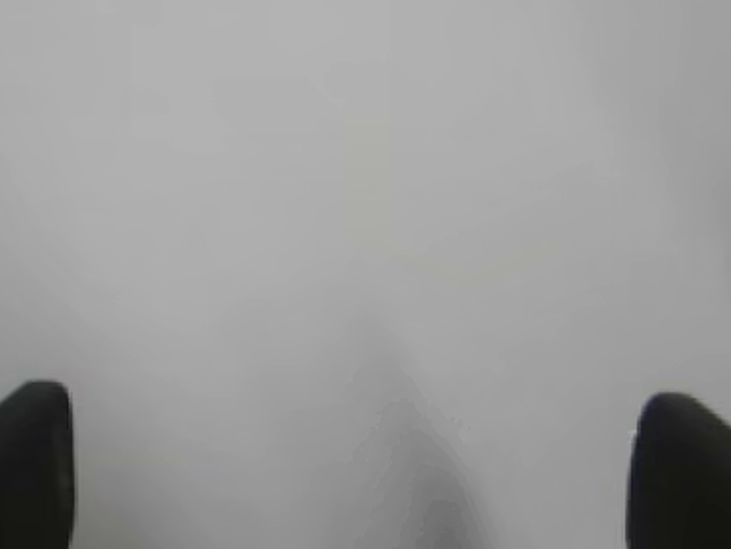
Estimate how far from the lens the spot at (716,442) is.
a) 10.5 cm b) 4.9 cm c) 2.2 cm
a
Camera-to-spot at (432,161) range?
a) 24.5 cm b) 35.3 cm
a
how far between the spot at (432,161) and the spot at (716,442)
a) 14.8 cm b) 10.3 cm
a
Which is further off, the spot at (263,85) or the spot at (424,402)?
a) the spot at (424,402) b) the spot at (263,85)
b
What is the depth value of the spot at (424,467)?
a) 4.6 cm b) 20.0 cm c) 9.6 cm
b
Guess how far the spot at (224,242) is from the lens.
a) 10.1 cm b) 4.6 cm c) 21.9 cm
c
